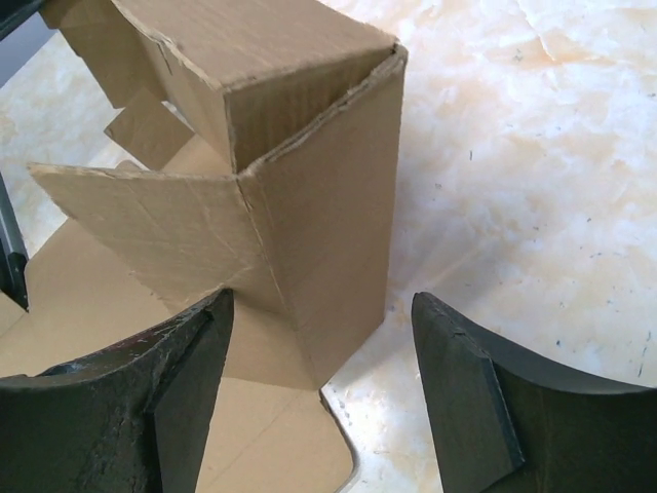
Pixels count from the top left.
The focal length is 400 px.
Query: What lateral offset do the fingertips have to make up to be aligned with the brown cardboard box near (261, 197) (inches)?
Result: Left 0.5 inches
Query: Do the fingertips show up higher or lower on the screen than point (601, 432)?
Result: Higher
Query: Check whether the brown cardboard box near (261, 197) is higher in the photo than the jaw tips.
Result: Yes
